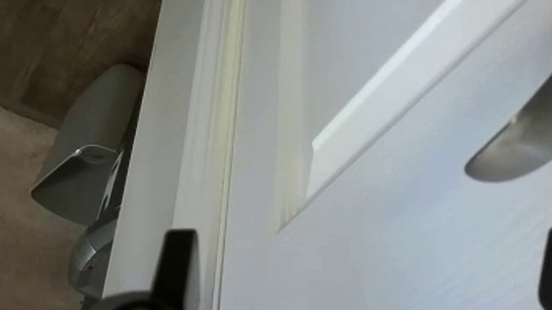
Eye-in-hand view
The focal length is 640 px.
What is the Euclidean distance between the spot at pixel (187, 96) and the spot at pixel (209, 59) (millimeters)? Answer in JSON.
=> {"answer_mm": 57}
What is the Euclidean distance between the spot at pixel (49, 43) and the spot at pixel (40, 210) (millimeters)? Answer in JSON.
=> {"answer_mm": 638}
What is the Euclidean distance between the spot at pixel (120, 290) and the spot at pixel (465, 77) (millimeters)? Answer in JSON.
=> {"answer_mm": 481}
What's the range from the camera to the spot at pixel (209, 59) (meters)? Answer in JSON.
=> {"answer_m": 0.665}
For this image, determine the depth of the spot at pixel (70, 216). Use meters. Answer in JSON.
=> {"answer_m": 1.354}
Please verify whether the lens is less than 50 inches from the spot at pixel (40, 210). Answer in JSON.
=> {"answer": false}
